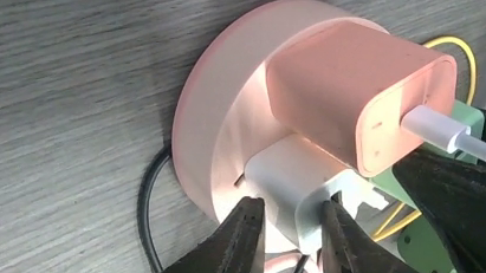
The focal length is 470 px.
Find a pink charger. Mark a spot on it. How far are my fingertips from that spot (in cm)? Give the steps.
Where the fingertips would meet: pixel (290, 203), depth: about 14.9 cm
Pink charger: pixel (312, 70), depth: about 13.8 cm
Forward = object depth - fingertip depth = 13.8 - 14.9 = -1.1 cm
Right of the fingertips: about 0.7 cm
Down from the fingertips: about -4.1 cm
Total distance = sqrt(forward^2 + right^2 + down^2) = sqrt((-1.1)^2 + 0.7^2 + (-4.1)^2) = 4.3 cm
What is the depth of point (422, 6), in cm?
22.6
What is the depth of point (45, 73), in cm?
13.6
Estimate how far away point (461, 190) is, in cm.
14.2
